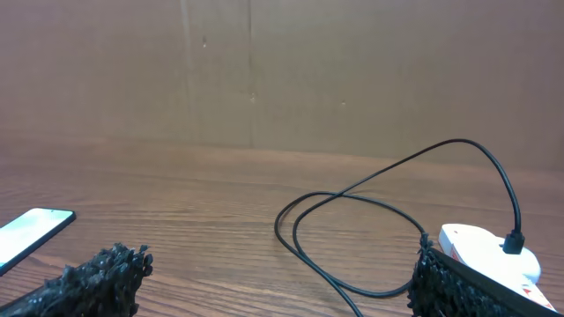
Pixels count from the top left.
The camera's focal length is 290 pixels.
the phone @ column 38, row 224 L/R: left
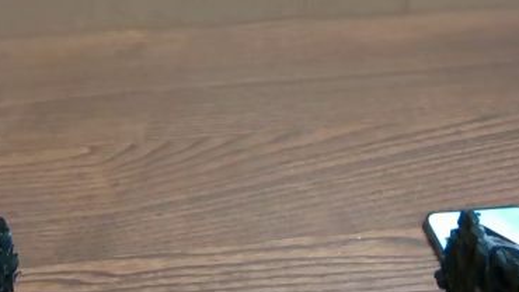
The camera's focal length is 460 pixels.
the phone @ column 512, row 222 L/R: right
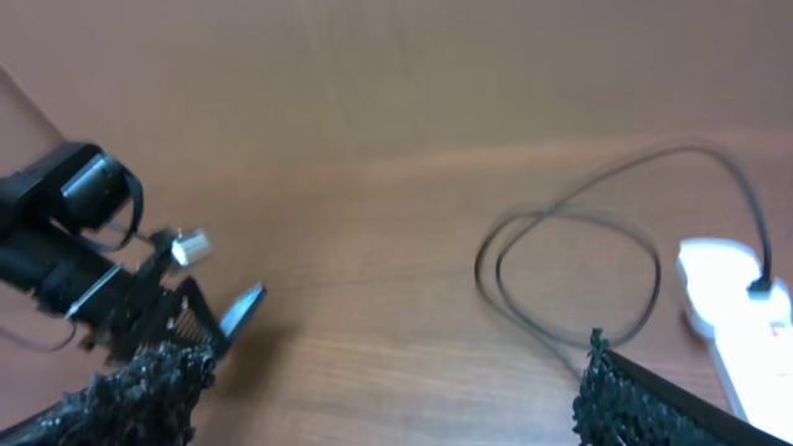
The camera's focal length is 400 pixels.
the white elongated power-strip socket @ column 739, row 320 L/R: right
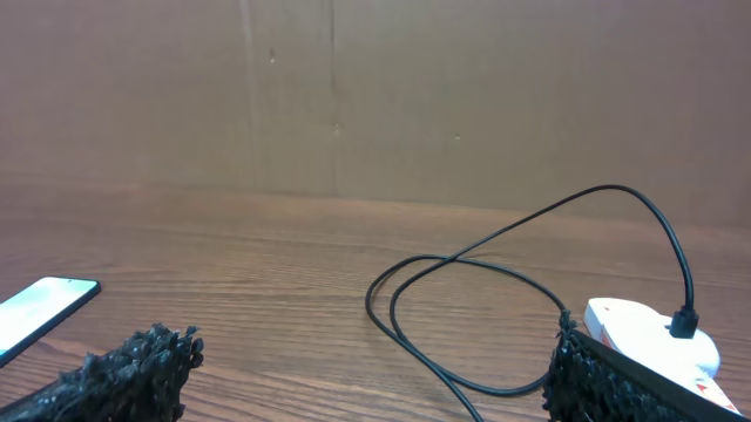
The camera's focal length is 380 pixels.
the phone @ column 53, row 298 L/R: left
